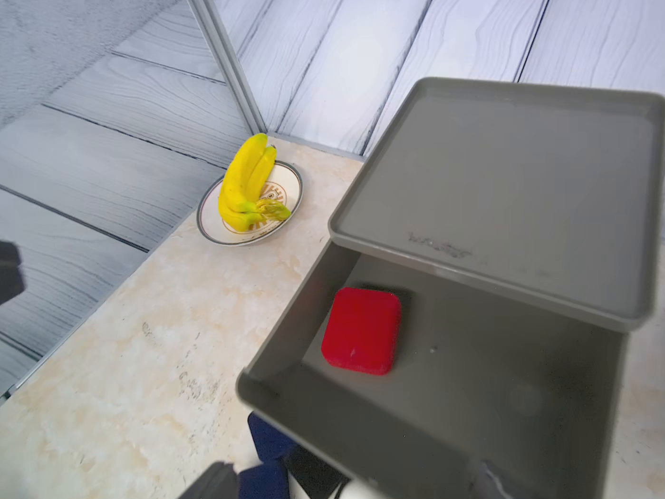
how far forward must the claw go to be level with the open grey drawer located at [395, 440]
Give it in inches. 3.4
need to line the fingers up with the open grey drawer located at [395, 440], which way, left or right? right
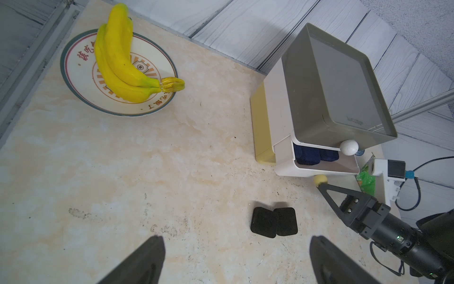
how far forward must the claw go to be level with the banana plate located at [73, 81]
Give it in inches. 9.7
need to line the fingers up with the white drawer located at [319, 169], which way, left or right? right
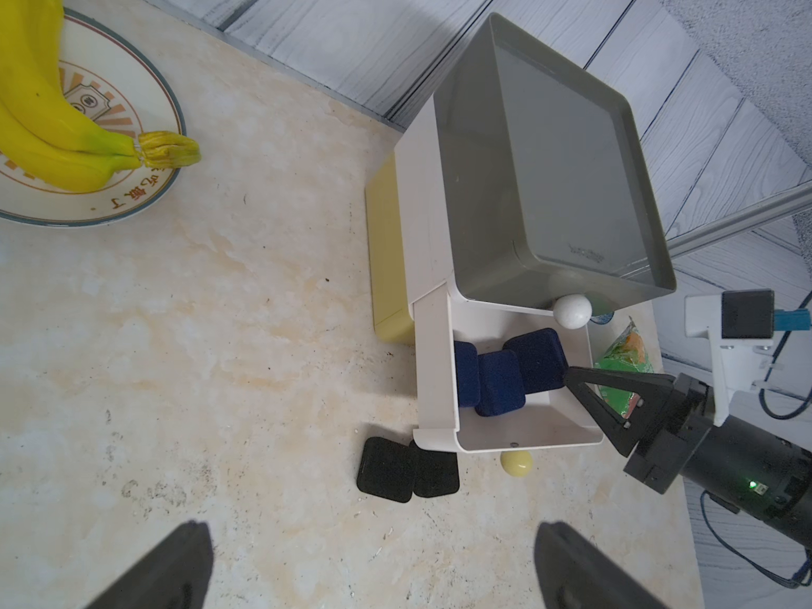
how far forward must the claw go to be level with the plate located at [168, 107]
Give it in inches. 13.1
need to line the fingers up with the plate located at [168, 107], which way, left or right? left
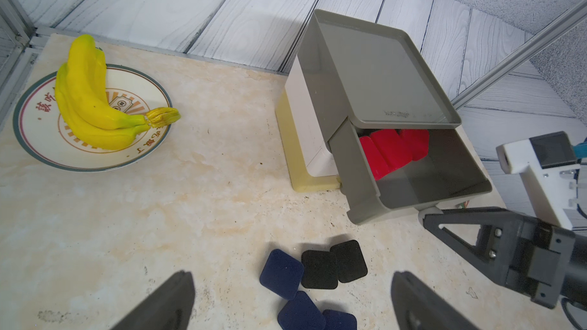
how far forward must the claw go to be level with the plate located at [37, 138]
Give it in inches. 8.7
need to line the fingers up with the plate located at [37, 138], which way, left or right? left
